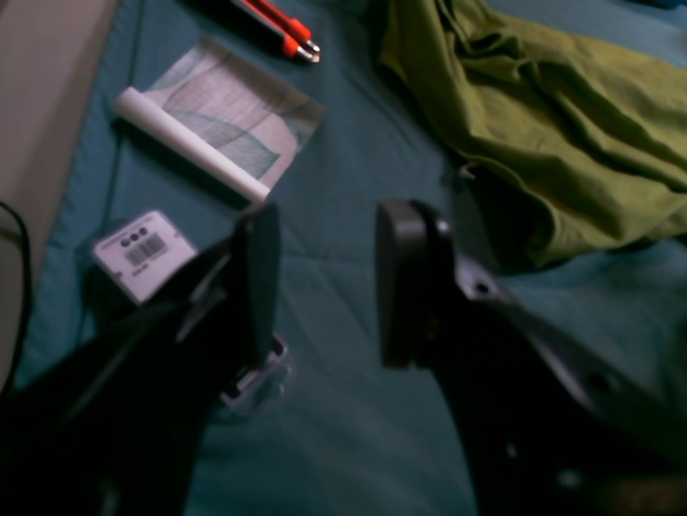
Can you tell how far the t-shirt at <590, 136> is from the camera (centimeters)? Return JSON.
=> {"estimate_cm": 36.6}
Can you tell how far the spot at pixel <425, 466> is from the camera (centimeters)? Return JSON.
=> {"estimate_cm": 25.4}
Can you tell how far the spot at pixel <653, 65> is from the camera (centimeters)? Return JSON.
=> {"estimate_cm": 43.0}
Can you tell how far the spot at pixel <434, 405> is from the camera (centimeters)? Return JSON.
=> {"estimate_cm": 26.9}
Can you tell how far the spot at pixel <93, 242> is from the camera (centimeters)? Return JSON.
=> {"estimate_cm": 24.3}
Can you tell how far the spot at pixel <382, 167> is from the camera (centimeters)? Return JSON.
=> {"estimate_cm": 32.4}
